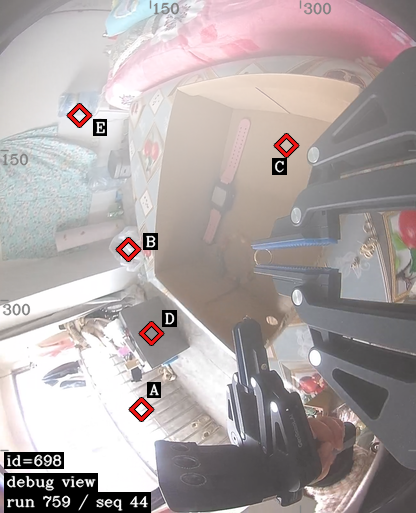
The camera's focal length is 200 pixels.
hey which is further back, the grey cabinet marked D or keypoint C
I think the grey cabinet marked D.

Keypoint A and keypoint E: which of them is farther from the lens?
Keypoint A is further.

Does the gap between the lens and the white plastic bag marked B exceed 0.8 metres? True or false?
true

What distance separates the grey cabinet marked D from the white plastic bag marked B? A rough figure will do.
Best guess: 0.8 metres.

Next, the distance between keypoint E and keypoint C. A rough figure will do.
About 2.0 metres, straight-line.

